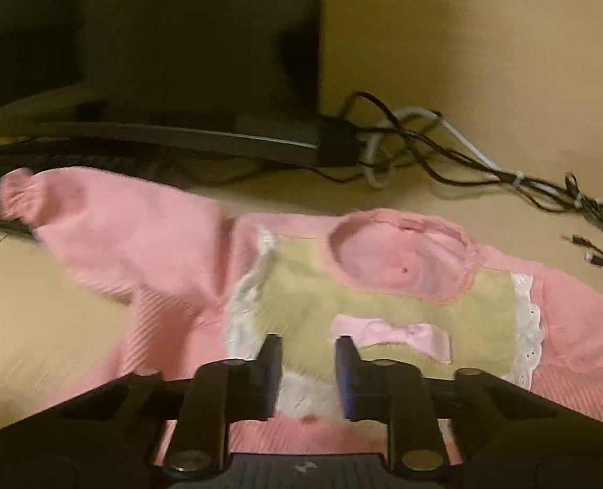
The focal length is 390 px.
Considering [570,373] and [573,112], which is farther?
[573,112]

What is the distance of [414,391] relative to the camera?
0.076 metres

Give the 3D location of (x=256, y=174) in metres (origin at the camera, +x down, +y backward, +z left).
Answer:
(-0.075, -0.424, 0.049)

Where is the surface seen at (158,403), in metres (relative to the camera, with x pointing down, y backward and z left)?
(0.033, -0.074, 0.030)

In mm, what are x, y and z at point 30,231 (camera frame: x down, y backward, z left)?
(-15, -336, 276)

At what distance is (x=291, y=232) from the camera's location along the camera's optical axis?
32.5 centimetres

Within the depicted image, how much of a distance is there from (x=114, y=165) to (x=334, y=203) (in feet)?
0.728

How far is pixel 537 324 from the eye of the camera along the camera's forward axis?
236 mm

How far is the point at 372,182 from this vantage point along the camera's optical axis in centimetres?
38.6

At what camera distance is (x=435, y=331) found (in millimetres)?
236

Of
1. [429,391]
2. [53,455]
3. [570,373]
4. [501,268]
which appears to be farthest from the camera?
[501,268]

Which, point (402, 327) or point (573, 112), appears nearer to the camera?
point (402, 327)

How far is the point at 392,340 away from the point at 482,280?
0.102 m

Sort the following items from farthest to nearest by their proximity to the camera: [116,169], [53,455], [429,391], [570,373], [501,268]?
1. [116,169]
2. [501,268]
3. [570,373]
4. [429,391]
5. [53,455]

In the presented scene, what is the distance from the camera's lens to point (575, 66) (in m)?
0.303

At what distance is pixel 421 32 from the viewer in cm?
35.5

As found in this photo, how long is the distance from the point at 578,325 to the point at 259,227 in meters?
0.272

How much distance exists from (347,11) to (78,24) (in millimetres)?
269

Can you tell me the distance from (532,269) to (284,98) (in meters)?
0.242

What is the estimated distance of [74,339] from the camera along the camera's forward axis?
10.10 inches

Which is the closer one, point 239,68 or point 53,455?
point 53,455

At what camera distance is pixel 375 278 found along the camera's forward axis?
301 mm

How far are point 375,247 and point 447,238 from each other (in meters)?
0.064
